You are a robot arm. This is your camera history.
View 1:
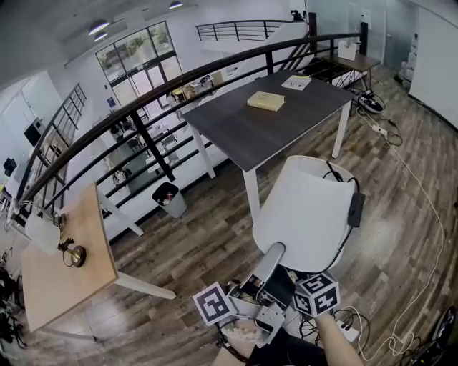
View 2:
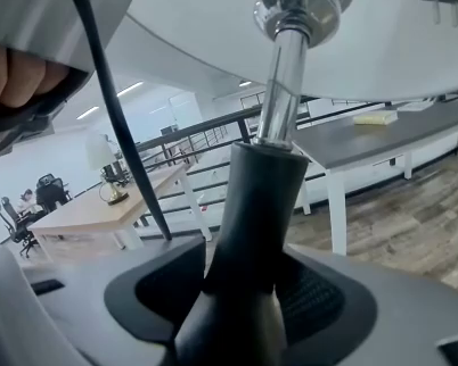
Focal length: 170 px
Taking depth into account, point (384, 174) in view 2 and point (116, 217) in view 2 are 209.3cm apart.
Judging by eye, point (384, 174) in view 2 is 131.1cm from the camera.
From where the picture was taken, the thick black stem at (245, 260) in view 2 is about 8.4cm away.
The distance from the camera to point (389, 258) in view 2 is 79.3cm.
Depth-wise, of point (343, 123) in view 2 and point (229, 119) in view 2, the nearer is point (343, 123) in view 2.
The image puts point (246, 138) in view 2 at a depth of 142.2cm.
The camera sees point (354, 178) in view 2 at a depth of 148.0cm.
